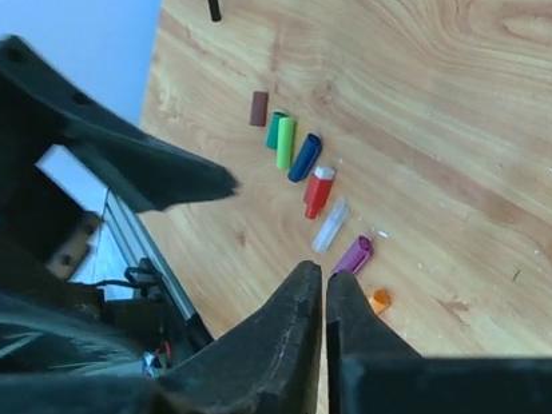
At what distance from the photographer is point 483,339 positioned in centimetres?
29.8

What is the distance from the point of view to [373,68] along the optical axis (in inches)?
15.17

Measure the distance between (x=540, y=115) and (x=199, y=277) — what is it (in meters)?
0.425

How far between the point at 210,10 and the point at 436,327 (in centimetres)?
40.9

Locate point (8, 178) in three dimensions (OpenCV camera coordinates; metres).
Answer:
(-0.116, -0.013, 0.266)

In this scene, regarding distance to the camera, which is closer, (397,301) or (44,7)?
(397,301)

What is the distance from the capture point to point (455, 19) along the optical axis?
322 mm

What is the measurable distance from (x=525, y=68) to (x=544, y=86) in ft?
0.051

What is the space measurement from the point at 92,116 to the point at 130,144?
22mm

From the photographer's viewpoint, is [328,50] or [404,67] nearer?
[404,67]

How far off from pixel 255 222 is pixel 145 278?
0.863 ft

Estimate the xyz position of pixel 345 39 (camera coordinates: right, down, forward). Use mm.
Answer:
(51, -122, 413)

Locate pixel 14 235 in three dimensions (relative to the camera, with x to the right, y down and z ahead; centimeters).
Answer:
(-11.6, 1.3, 27.1)

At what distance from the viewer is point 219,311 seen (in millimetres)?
576

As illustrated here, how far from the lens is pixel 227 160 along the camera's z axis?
0.571 metres

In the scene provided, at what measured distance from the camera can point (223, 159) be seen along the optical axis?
580mm

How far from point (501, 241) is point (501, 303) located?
0.108 feet

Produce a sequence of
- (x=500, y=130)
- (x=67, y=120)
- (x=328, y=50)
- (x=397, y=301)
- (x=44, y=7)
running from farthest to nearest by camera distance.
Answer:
(x=44, y=7) > (x=328, y=50) > (x=397, y=301) > (x=500, y=130) > (x=67, y=120)

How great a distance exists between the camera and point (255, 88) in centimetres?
52.9

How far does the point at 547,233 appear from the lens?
0.871ft

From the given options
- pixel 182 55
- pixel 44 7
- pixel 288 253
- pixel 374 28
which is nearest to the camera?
pixel 374 28

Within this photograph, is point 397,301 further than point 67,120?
Yes

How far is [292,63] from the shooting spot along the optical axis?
0.475m
